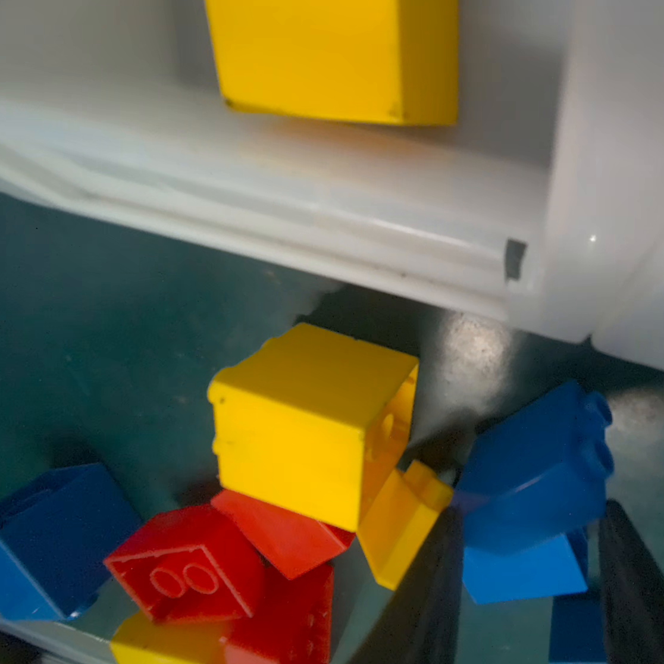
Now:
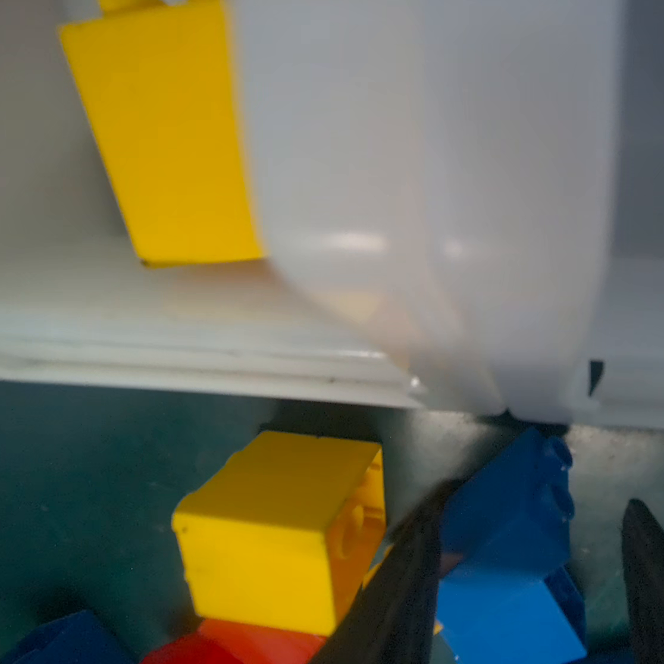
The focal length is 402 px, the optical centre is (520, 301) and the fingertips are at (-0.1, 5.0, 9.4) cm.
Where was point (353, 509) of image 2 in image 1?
[385, 417]
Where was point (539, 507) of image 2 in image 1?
[579, 460]
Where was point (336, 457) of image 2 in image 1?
[375, 363]
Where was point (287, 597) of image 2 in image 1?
[312, 485]
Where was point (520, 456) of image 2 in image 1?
[561, 406]
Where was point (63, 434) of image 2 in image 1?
[95, 287]
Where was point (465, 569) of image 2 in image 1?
[491, 512]
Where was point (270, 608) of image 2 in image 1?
[293, 493]
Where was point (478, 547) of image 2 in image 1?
[507, 491]
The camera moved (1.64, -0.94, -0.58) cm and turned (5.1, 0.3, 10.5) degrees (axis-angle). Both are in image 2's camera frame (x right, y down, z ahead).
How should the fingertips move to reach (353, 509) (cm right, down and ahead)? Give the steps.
Match in image 1: (385, 417)
Lens distortion: small
With the camera's turn undone = (385, 417) rotated by (-5.1, -0.3, -10.5) degrees = (406, 481)
Parallax in x = 406 - 353 = 53 px
Pixels from centre = 406 - 520 = -114 px
Depth = (focal length × move right - pixels from centre × move ahead) / parallax = (402 × 1.64 - (-114) × (-0.58)) / 53 = (659.28 - 66.12) / 53 = 593.16 / 53 = 11.2 cm
Right of the camera ≈ -4.7 cm
Down from the camera ≈ 5.4 cm
Offset = (right, down, depth) - fingertips = (-4.7, 5.4, 11.2) - (-0.1, 5.0, 9.4) = (-4.6, 0.4, 1.8) cm
Between the fingers? maybe
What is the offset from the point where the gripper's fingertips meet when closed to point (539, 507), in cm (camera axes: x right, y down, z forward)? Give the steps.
Match in image 1: (579, 460)
Lens distortion: small
With the camera's turn undone = (579, 460) rotated by (-5.1, -0.3, -10.5) degrees = (612, 489)
Parallax in x = 612 - 539 = 73 px
Pixels from centre = 612 - 520 = 92 px
Depth = (focal length × move right - pixels from centre × move ahead) / parallax = (402 × 1.64 - 92 × (-0.58)) / 73 = (659.28 - (-53.36)) / 73 = 712.64 / 73 = 9.8 cm
Right of the camera ≈ 0.5 cm
Down from the camera ≈ 4.7 cm
Offset = (right, down, depth) - fingertips = (0.5, 4.7, 9.8) - (-0.1, 5.0, 9.4) = (0.6, -0.3, 0.4) cm
Between the fingers? yes
